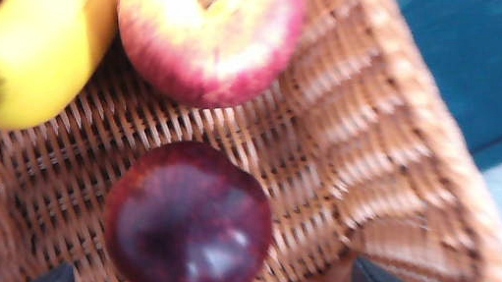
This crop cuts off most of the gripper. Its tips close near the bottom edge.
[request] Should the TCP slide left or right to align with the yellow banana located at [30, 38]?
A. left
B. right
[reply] A.
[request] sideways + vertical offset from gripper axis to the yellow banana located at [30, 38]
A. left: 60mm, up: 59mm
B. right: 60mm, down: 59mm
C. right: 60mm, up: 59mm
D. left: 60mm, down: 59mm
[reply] A.
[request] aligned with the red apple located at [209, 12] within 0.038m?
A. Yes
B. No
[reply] B.
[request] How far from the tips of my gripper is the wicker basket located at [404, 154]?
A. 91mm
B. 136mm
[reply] A.
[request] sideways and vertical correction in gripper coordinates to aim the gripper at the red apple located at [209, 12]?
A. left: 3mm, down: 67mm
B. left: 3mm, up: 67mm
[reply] B.
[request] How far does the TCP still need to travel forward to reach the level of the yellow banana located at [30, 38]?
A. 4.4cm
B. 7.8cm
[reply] A.
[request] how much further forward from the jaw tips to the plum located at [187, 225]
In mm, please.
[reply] 17mm
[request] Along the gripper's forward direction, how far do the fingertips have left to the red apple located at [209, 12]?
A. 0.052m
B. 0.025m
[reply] A.
